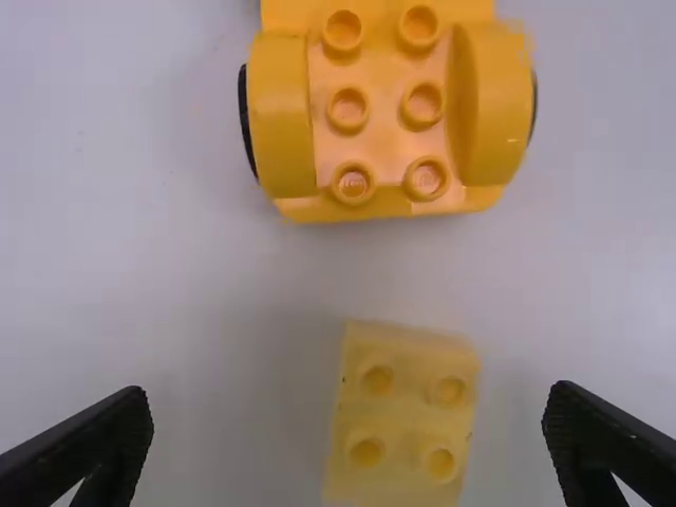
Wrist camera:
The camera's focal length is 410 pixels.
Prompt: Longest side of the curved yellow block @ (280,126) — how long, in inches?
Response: 1.3

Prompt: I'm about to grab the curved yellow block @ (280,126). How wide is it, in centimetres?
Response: 1.1

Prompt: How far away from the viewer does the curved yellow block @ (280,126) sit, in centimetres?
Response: 7.8

